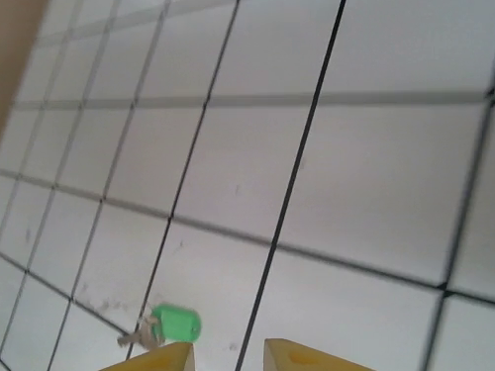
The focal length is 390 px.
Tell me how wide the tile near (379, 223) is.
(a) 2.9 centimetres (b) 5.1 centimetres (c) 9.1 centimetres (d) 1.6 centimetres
c

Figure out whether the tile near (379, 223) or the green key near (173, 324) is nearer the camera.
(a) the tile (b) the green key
a

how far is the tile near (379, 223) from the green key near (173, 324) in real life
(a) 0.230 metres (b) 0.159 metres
b

